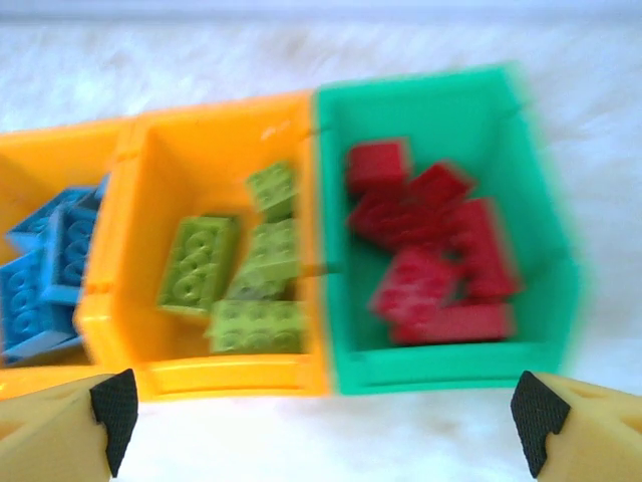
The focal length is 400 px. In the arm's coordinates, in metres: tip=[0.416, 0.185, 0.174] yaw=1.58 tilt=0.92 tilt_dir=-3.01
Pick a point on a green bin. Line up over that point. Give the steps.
Green bin: at (442, 367)
Spot straight below the gripper: (365, 420)
Gap right in the image ≈ 0.043 m
Gap up in the image ≈ 0.024 m
Image right, in the arm's axes = (cos(yaw), sin(yaw)) = (cos(1.58), sin(1.58)) = (-0.009, 1.000)
Image up, in the arm's axes = (-sin(yaw), cos(yaw)) = (-1.000, -0.009)
Move = gap right · image right + gap up · image up = 0.043 · (-0.009, 1.000) + 0.024 · (-1.000, -0.009) = (-0.024, 0.043) m
New position = tip + move = (0.416, 0.185) + (-0.024, 0.043) = (0.392, 0.228) m
Length of the move = √((-0.024)² + 0.043²) = 0.049 m
Lined up before moving (within 0.02 m)? 0.049 ≥ 0.02, so no
